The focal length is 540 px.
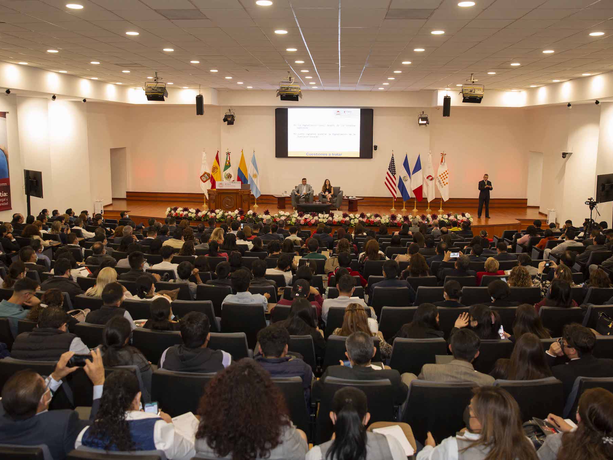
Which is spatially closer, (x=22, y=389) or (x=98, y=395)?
(x=22, y=389)

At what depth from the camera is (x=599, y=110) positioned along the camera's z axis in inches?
599

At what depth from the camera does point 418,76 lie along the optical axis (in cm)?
1385

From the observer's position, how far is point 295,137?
65.3ft

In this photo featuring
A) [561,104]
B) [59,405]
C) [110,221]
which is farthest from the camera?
[561,104]

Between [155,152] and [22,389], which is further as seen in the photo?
[155,152]

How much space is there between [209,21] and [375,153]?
506 inches

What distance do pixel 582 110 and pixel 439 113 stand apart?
509 centimetres

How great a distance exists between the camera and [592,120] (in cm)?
1548

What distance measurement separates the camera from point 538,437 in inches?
122

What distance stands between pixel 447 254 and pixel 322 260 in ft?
6.29

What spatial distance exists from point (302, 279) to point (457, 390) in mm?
2767

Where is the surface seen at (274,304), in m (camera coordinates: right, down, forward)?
(-0.34, 0.81, 5.83)

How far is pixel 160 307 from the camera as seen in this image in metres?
4.46

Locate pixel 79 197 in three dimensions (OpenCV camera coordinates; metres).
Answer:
(-7.16, -1.03, 16.86)

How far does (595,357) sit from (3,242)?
321 inches

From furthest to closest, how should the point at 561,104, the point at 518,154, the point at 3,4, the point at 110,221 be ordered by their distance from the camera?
the point at 518,154 > the point at 561,104 > the point at 110,221 > the point at 3,4

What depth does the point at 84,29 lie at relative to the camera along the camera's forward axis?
26.9 ft

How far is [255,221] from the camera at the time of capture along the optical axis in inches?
541

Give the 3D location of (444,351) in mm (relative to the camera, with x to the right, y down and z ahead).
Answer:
(1110, 975, 4328)

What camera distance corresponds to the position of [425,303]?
488 centimetres

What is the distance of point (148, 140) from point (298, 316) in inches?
698

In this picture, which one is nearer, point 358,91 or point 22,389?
point 22,389
